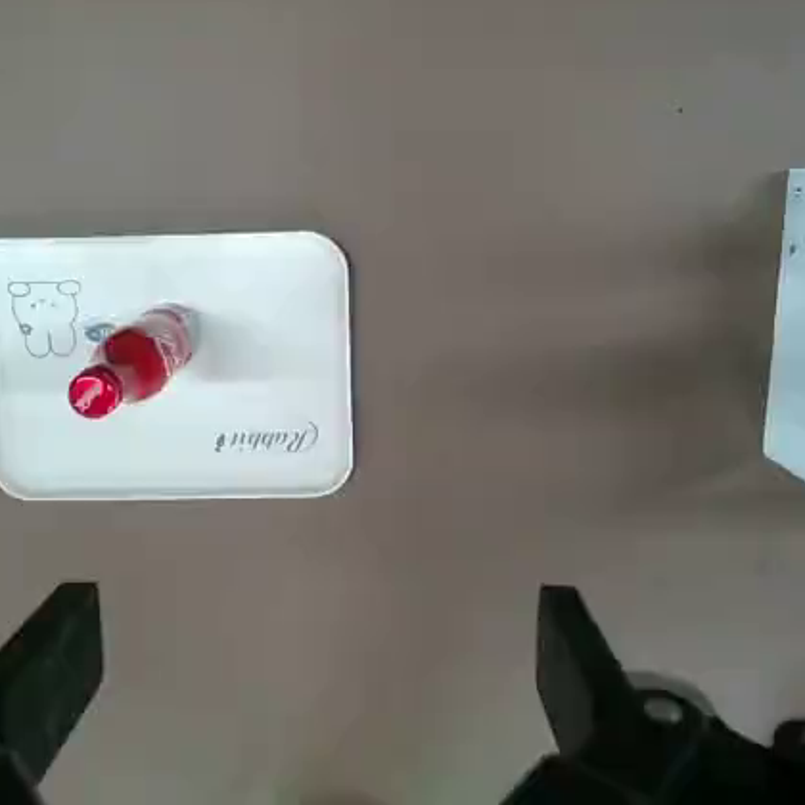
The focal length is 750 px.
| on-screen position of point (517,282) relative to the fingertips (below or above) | above |
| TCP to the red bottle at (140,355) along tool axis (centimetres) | 32.7 |
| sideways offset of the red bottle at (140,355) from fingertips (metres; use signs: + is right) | -0.141 |
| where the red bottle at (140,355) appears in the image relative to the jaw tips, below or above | above |
